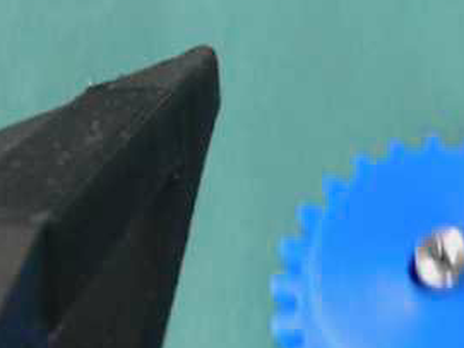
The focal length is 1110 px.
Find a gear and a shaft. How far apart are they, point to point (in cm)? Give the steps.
Gear: pixel (442, 304), depth ≈ 24.1 cm
Shaft: pixel (439, 259), depth ≈ 23.8 cm
Difference in the image plane ≈ 1.0 cm
Depth difference = 24.1 − 23.8 = 0.3 cm
Total distance = √(difference in the image plane² + depth difference²) = √(1.0² + 0.3²) = 1.0 cm
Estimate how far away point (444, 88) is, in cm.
32.0
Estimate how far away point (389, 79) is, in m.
0.322
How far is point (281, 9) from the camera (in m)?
0.338
